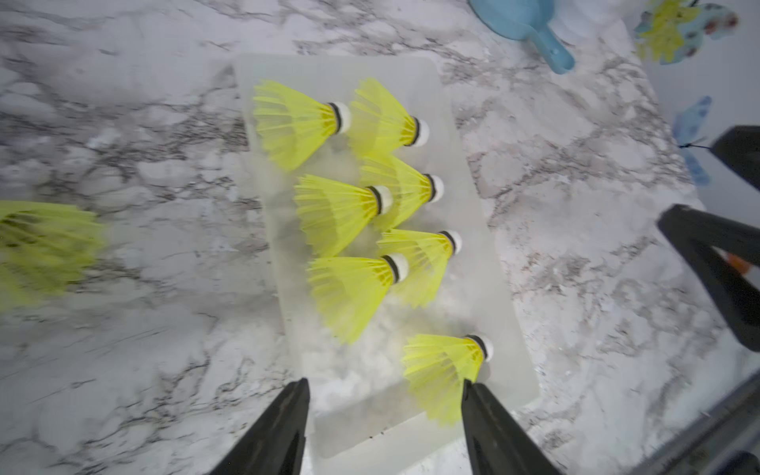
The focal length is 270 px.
How far sideways, vertically and forward or back is the neon yellow-green shuttlecock @ (297, 122) from the tool tip, in meters? Left by 0.065 metres, up by 0.072 metres, forward by 0.154 metres.
